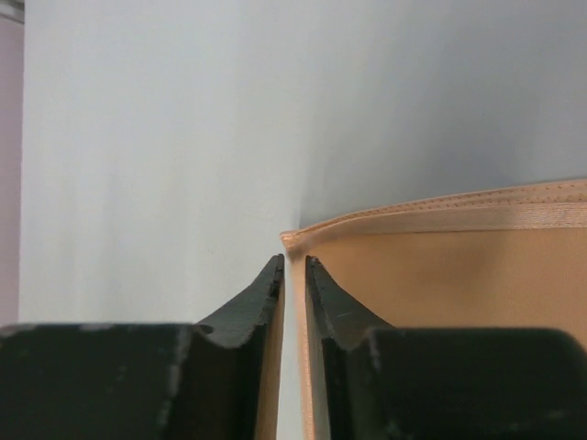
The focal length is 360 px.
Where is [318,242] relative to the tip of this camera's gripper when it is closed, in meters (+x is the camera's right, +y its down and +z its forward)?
(0.011, -0.008, 0.015)

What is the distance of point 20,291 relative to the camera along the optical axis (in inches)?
17.23

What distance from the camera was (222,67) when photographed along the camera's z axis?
0.668 feet

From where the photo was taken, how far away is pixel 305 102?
0.553ft

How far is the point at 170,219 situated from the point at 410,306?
6.46 inches

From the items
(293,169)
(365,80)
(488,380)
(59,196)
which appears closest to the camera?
(488,380)

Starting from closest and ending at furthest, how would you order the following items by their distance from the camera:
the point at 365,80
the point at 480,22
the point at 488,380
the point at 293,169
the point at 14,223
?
the point at 488,380 < the point at 480,22 < the point at 365,80 < the point at 293,169 < the point at 14,223

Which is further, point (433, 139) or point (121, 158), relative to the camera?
point (121, 158)

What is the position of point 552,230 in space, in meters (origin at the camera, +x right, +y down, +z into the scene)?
(0.083, 0.003, 0.116)

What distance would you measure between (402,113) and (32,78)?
442 millimetres

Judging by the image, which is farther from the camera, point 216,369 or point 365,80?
point 365,80

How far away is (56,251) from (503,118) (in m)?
0.405

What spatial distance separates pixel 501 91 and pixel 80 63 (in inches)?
13.66

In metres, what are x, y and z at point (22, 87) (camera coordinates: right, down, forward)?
(-0.357, -0.175, 0.460)

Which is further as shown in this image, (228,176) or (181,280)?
(181,280)

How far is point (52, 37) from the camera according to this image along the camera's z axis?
359mm

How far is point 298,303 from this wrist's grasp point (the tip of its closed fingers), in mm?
33

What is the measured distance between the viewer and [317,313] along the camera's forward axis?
91 millimetres

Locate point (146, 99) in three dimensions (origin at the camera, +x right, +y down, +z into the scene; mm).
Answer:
(-108, -88, 253)

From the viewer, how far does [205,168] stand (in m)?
0.214

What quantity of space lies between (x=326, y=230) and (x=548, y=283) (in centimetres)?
8.4

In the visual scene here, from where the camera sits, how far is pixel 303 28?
0.552ft

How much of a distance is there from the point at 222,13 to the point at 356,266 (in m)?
0.161

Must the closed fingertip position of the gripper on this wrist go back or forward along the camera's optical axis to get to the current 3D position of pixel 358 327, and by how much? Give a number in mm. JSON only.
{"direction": "back", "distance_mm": 72}

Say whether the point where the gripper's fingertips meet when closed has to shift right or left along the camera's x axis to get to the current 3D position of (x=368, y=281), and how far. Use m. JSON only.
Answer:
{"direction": "right", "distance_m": 0.031}

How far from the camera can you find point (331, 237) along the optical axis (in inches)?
6.39

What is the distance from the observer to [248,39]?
19.1 cm
